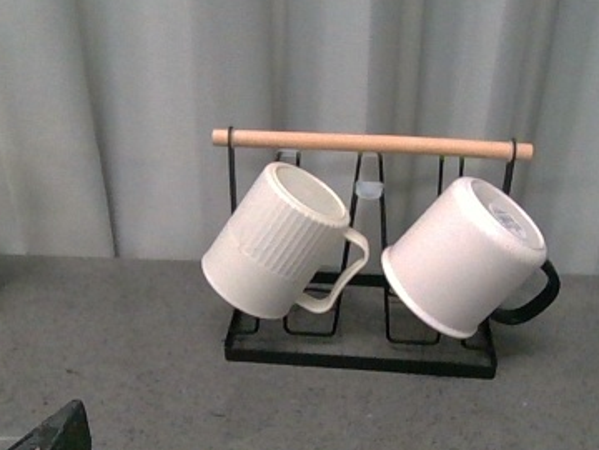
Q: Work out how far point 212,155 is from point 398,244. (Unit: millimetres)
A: around 224 millimetres
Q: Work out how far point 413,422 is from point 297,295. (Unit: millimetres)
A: around 130 millimetres
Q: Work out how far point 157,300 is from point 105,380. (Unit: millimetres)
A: around 117 millimetres
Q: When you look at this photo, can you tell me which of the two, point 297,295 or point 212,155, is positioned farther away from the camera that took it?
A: point 212,155
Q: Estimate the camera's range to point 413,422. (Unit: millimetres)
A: around 487 millimetres
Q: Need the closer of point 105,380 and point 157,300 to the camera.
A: point 105,380
